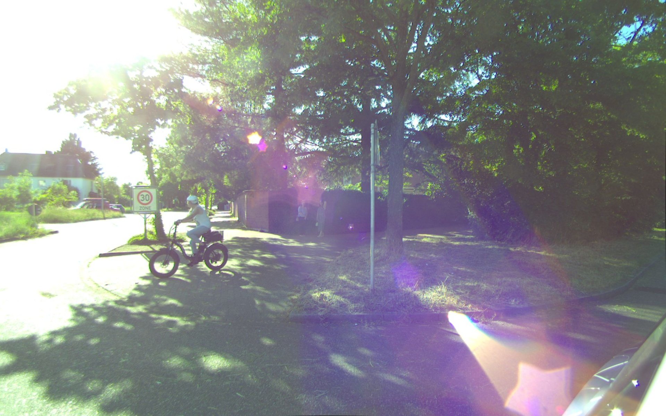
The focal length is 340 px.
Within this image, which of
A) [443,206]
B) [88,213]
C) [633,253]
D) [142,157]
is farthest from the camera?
[88,213]

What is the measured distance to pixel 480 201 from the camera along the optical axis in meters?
13.2

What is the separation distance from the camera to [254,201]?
1723cm

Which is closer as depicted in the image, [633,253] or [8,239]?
[633,253]

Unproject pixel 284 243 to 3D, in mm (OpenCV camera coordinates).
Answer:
(-1567, 1364, 12315)

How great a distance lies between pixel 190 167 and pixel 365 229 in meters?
8.78

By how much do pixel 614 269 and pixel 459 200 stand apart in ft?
56.9

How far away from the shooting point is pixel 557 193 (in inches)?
449

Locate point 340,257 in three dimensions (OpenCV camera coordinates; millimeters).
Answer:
(309, 1331, 8930)

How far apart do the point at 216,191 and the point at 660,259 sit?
28.4 m

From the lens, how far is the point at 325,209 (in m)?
17.7

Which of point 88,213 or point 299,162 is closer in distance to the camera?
point 299,162

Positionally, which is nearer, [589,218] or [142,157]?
[589,218]

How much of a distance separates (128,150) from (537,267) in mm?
12556

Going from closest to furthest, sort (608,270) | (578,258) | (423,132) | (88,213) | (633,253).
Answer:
(608,270), (578,258), (633,253), (423,132), (88,213)

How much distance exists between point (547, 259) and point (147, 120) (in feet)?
41.0

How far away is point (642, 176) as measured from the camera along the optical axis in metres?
16.7

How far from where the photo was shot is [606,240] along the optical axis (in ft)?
41.9

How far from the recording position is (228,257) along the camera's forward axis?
8263 millimetres

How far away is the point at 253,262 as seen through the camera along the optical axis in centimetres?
886

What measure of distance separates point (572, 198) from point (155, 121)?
544 inches

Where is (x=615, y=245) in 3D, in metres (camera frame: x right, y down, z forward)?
(9.59, 1.33, 11.51)

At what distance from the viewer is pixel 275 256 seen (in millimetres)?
9815
